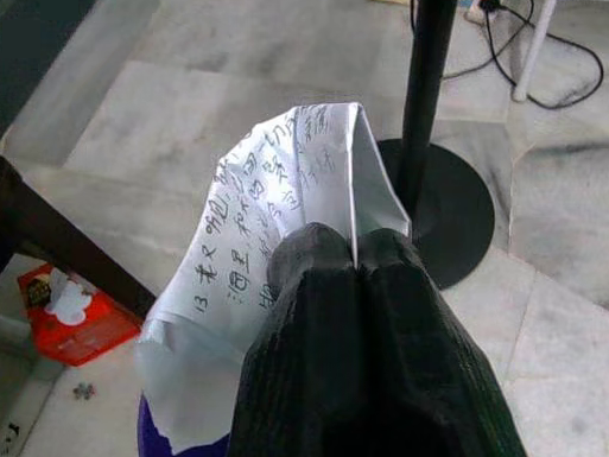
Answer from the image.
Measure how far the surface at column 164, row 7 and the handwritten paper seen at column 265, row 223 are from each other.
about 1131 mm
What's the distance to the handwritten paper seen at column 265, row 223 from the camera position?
about 118 mm
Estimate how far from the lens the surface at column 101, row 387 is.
about 752 mm
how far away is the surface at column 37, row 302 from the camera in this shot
about 693 mm
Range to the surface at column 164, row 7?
about 1087 mm
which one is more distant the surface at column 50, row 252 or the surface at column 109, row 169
the surface at column 109, row 169
